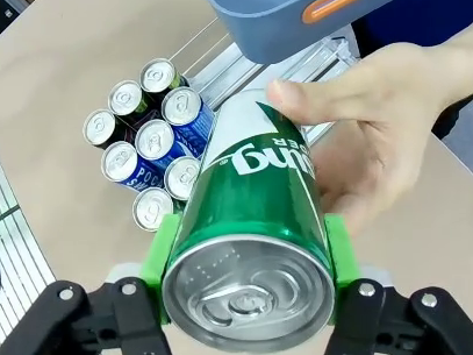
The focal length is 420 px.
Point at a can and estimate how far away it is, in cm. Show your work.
Location: (187, 113)
Opposite edges: (176, 131), (207, 106)
Size in the image = sqrt((207 - 176)^2 + (131 - 106)^2) = 40 px
True size ≈ 4.9 cm
Distance = focal length * true size / size in the image = 420 * 4.9 / 40 = 51.5 cm
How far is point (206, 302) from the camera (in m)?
0.105
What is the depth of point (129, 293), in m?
0.100
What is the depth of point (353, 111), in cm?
21.8
